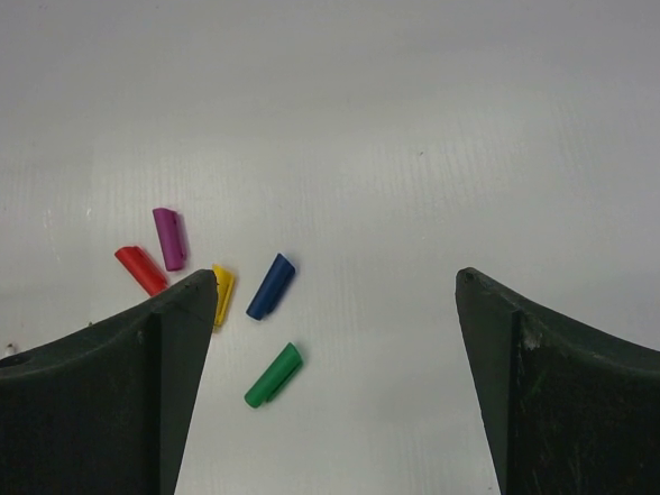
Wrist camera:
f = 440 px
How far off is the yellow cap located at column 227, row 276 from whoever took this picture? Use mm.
Roughly 273 millimetres.
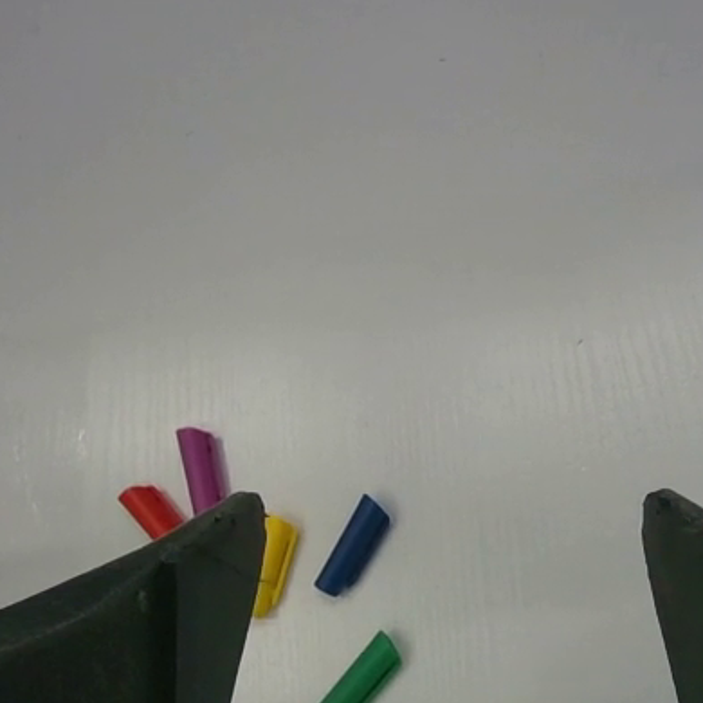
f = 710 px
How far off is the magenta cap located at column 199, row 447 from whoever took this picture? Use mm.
Roughly 301 millimetres.
